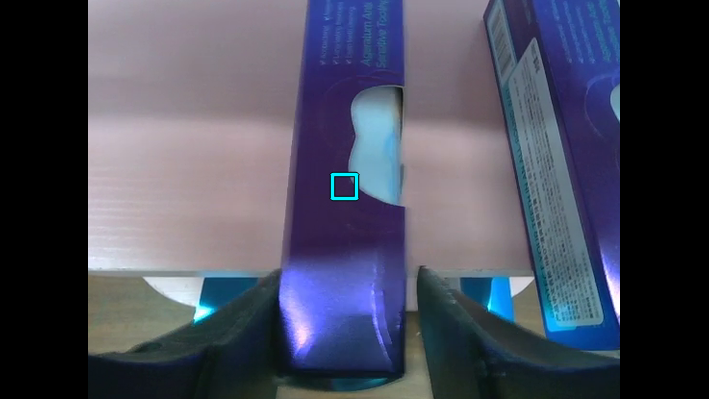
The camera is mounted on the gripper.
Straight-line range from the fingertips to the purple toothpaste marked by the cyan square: 0.038 meters.
